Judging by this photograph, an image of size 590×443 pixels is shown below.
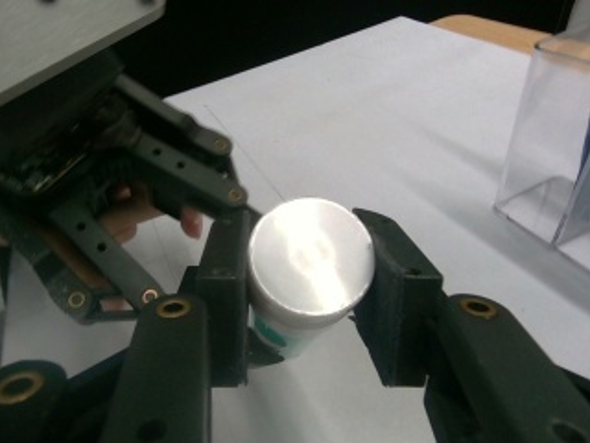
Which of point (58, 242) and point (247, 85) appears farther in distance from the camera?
point (247, 85)

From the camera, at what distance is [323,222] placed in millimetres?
90

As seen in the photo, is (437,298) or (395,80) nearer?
(437,298)

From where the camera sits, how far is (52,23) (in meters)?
0.103

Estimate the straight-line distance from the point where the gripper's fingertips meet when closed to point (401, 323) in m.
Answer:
0.043

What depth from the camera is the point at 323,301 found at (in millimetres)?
81

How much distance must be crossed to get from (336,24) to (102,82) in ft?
4.284

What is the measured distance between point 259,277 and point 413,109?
0.321 meters

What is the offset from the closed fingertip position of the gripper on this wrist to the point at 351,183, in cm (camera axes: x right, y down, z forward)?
(4.0, -3.4, 18.6)

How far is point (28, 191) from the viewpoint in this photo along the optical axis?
12.6 centimetres

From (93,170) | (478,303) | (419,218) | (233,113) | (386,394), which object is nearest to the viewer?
(478,303)

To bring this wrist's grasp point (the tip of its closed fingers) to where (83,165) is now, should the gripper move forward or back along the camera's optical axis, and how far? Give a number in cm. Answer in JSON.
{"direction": "forward", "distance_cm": 2.6}

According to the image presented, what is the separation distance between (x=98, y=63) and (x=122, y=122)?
0.023 m

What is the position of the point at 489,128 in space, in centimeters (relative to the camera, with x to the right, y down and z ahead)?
(15.2, -7.3, 32.6)

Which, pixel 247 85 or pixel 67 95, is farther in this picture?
pixel 247 85

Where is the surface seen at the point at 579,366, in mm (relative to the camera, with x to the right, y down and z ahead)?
(124, 63, 184)

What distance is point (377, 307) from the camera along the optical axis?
0.086 metres

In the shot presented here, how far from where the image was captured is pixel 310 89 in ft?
1.371

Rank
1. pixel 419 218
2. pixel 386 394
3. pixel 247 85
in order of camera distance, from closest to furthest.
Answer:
pixel 386 394, pixel 419 218, pixel 247 85

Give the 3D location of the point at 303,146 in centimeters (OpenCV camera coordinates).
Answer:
(0.6, -6.3, 34.2)

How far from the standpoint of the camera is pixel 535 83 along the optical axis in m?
0.198

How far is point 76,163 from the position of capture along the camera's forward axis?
13.6 cm

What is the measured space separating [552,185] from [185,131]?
18.6 cm

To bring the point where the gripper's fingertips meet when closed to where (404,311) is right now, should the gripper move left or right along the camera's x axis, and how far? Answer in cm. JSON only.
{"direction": "right", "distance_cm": 2.0}

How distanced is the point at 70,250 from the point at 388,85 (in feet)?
1.139

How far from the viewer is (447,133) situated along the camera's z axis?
328 millimetres

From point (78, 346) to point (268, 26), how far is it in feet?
3.859
